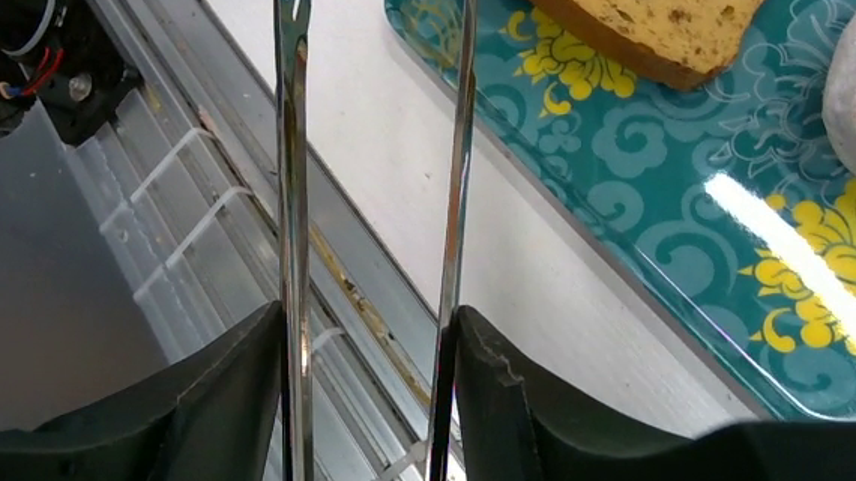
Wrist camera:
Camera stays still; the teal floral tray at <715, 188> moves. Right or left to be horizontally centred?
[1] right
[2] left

2

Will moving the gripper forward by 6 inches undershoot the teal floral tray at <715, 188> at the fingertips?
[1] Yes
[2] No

2

